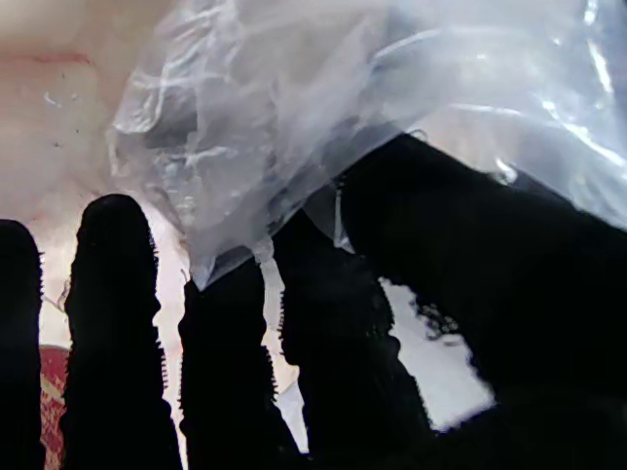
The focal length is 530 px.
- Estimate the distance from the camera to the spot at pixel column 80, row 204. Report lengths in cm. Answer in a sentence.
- Looking through the camera, the spot at pixel column 80, row 204 is about 22.5 centimeters away.
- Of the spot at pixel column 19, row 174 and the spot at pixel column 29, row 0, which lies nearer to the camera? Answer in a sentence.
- Of the spot at pixel column 19, row 174 and the spot at pixel column 29, row 0, the shallower in depth is the spot at pixel column 29, row 0.
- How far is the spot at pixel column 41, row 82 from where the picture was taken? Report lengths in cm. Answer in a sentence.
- The camera's distance to the spot at pixel column 41, row 82 comes out to 17.7 centimeters.
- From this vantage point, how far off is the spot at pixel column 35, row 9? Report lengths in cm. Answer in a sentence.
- Along the camera's viewing axis, the spot at pixel column 35, row 9 is 16.1 centimeters out.
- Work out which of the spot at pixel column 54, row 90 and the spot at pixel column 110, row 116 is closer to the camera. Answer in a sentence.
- Of the two, the spot at pixel column 54, row 90 and the spot at pixel column 110, row 116, the one nearest the camera is the spot at pixel column 54, row 90.
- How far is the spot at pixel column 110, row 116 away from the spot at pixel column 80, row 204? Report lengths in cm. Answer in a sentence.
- The Euclidean distance from the spot at pixel column 110, row 116 to the spot at pixel column 80, row 204 measures 4.3 centimeters.
